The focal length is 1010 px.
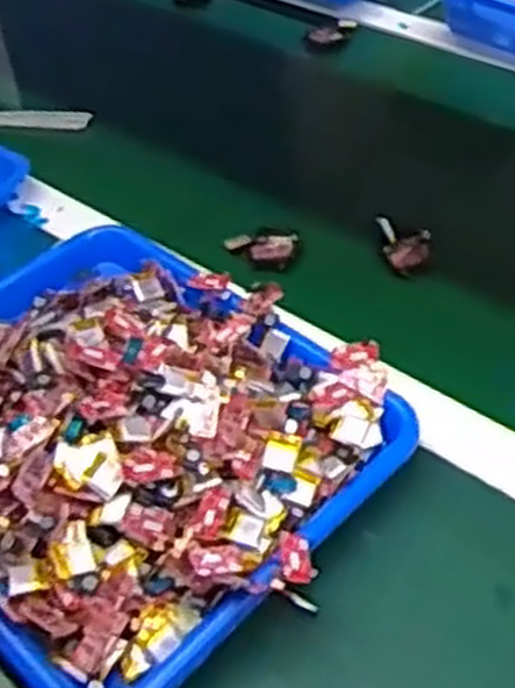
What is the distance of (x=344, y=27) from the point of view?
3.335 ft

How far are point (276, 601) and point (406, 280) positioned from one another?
28.3 centimetres

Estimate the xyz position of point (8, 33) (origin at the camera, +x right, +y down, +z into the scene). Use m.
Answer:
(-0.422, -0.526, 1.712)

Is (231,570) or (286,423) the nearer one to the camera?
(231,570)

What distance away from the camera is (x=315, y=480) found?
60.4cm

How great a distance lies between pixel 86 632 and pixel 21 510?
0.08 meters

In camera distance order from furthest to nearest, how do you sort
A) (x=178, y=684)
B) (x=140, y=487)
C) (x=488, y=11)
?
1. (x=488, y=11)
2. (x=140, y=487)
3. (x=178, y=684)

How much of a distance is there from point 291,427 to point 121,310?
0.14 metres

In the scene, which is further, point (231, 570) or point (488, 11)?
point (488, 11)

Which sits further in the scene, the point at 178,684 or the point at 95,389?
the point at 95,389

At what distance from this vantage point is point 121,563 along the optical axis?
1.886ft

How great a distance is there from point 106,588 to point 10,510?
0.225 ft

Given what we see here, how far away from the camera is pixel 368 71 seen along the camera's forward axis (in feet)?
3.42

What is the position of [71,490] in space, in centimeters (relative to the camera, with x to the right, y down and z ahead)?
(-9.9, 7.6, 58.8)

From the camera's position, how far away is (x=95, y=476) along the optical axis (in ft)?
1.91

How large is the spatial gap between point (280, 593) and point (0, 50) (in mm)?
1376

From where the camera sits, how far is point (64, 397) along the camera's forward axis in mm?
605

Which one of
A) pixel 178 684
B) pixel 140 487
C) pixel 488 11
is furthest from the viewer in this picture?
pixel 488 11

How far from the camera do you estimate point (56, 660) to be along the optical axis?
54.8 cm

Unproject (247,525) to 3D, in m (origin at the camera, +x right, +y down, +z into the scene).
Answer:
(-0.003, 0.094, 0.569)

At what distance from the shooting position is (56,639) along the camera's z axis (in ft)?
1.82

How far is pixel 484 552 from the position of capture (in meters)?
0.58

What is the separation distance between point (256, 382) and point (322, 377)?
41 mm
